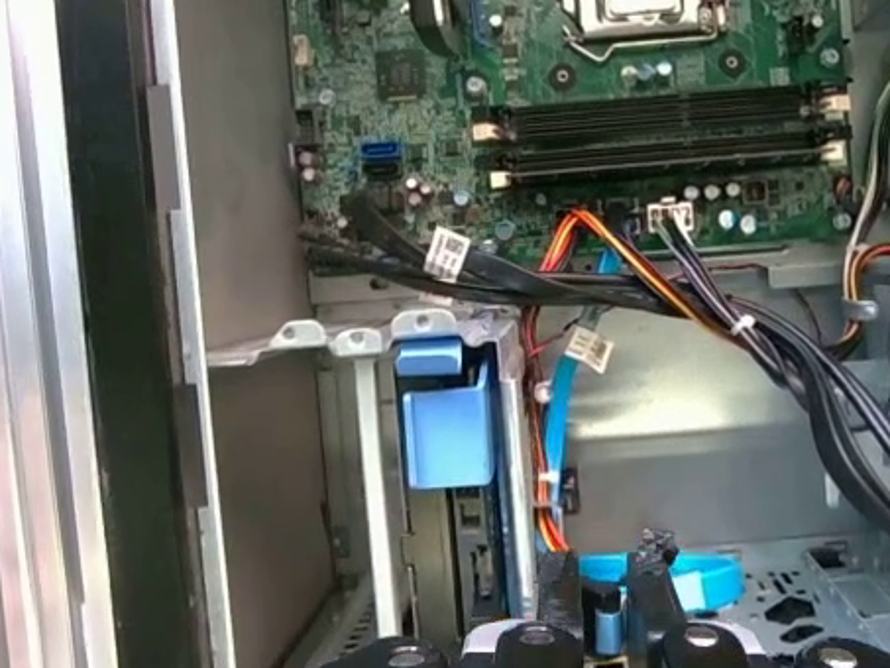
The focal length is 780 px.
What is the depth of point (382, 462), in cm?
21.0
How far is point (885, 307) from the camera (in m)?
0.309
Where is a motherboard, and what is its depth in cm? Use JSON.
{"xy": [564, 2], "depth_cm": 34.1}
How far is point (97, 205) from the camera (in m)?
0.189
